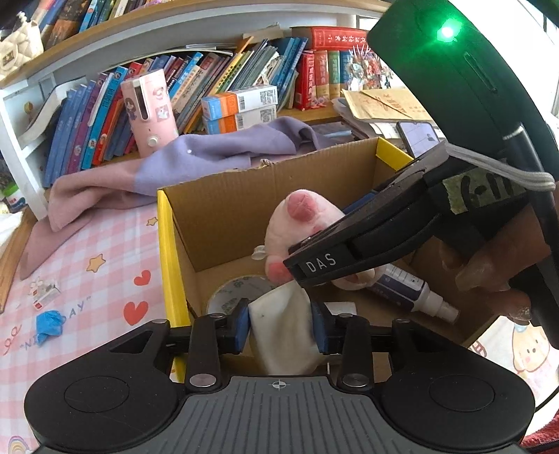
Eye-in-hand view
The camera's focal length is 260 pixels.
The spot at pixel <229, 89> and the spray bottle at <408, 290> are four hundred ninety-three millimetres apart.
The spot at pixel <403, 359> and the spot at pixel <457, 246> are sixty-three millimetres apart.
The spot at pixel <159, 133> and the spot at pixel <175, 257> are three hundred forty-three millimetres apart.
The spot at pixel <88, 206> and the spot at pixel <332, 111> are five hundred fifty millimetres apart.
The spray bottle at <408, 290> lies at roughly two hundred twenty-three millimetres from the camera.
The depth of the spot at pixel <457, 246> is ninety-nine millimetres.
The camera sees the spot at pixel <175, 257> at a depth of one hundred sixty-nine millimetres.
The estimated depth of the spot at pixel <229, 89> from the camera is four hundred sixty-nine millimetres.
